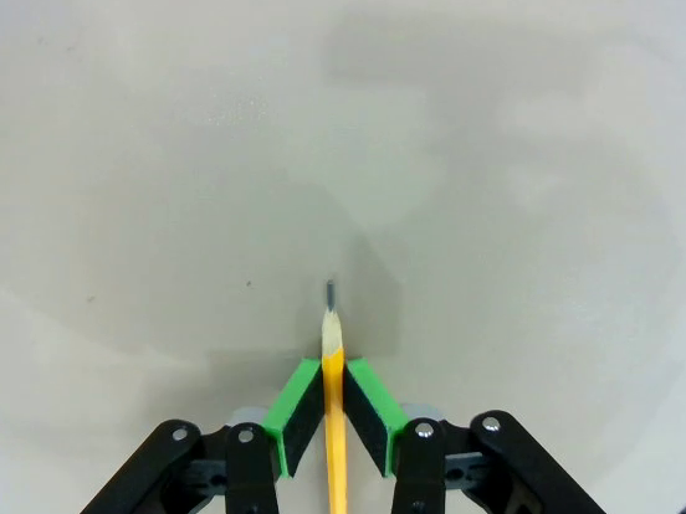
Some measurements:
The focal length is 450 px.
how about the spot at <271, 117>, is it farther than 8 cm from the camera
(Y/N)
Y.
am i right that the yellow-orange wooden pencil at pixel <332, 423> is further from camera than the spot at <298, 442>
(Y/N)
Y.
